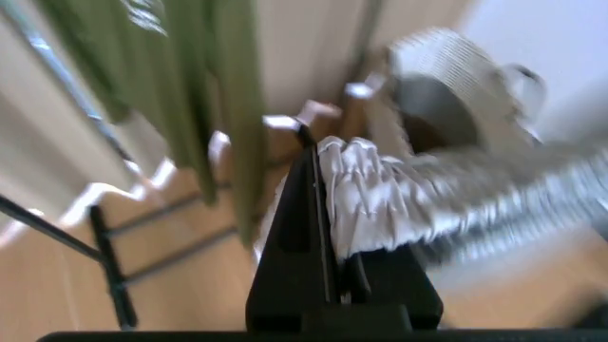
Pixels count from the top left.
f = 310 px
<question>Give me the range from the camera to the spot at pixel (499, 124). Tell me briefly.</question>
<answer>It's about 87.2 centimeters away.</answer>
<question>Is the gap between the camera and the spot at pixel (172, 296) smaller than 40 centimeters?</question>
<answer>no</answer>
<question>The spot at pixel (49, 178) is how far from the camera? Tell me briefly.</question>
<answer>Its depth is about 86.3 centimeters.</answer>
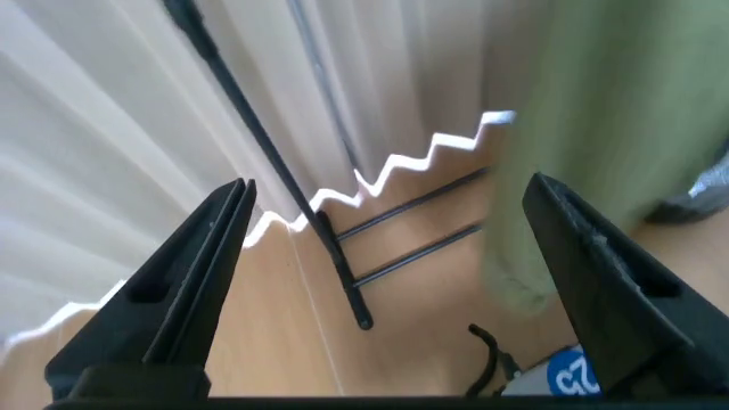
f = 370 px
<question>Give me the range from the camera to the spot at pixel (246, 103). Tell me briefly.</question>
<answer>It's about 58.4 centimeters away.</answer>
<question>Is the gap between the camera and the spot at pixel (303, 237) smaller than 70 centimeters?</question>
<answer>no</answer>
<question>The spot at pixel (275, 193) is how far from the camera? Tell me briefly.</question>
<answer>Its depth is about 113.5 centimeters.</answer>
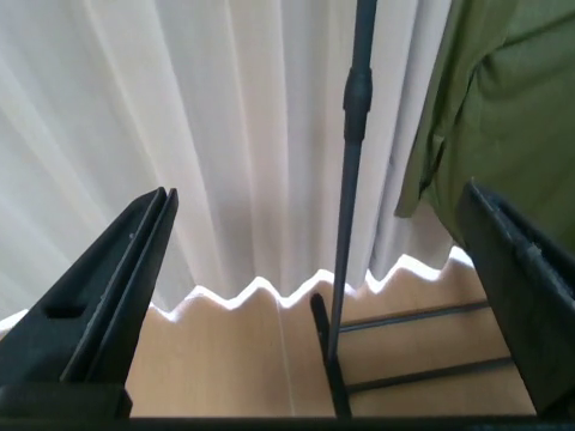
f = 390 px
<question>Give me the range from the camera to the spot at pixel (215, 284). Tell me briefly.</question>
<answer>It's about 117.5 centimeters away.</answer>
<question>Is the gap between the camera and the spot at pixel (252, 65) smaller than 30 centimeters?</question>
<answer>no</answer>
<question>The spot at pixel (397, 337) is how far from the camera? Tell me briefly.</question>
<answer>Its depth is about 112.5 centimeters.</answer>
